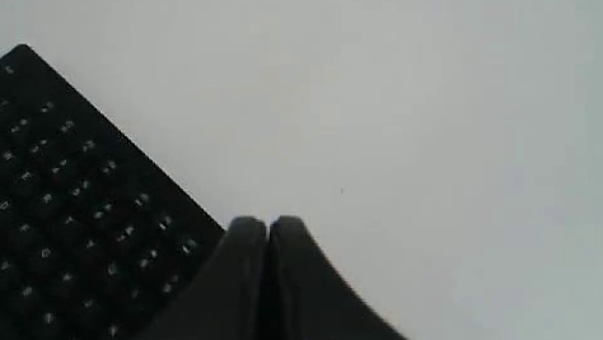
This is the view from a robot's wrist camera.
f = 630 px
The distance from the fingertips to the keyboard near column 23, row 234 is 10.1in.
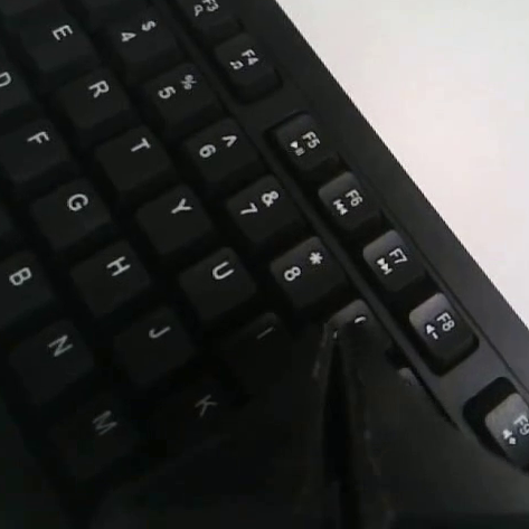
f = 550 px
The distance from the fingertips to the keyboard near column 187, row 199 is 2.3in.
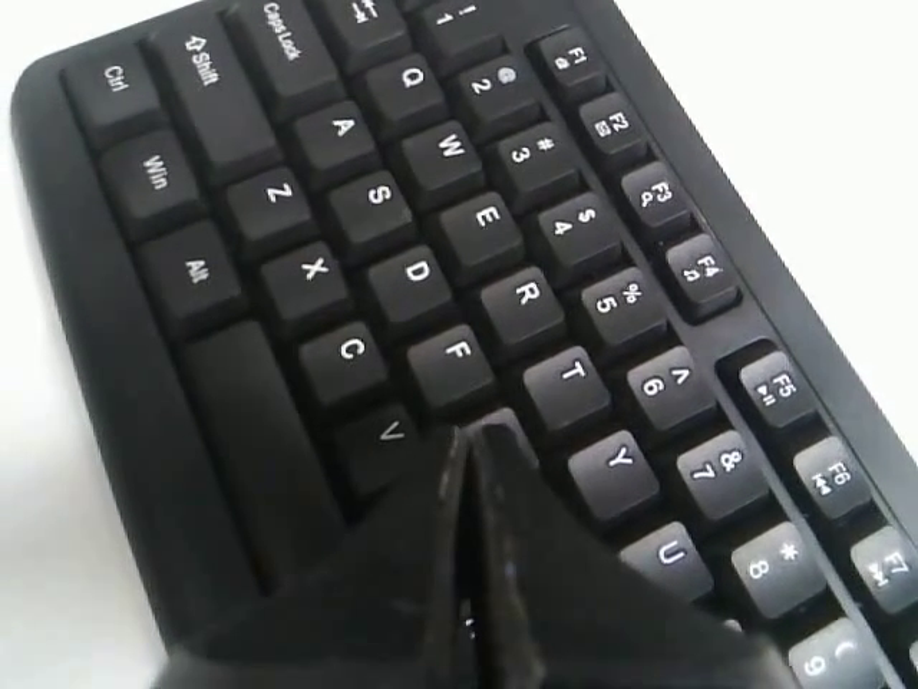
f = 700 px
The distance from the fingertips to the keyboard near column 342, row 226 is 2.6in.
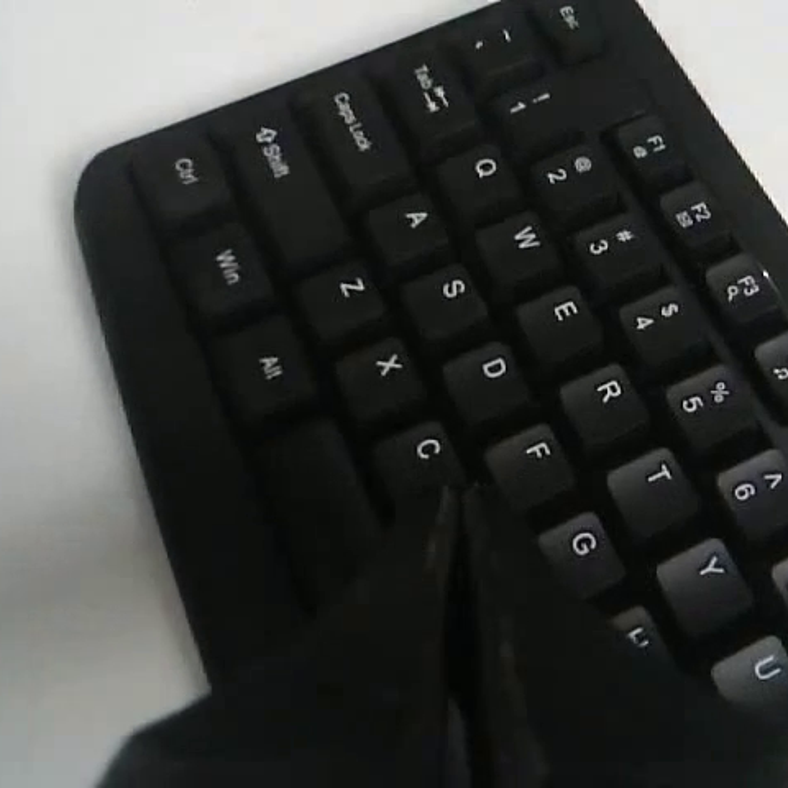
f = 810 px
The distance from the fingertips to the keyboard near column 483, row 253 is 3.0in.
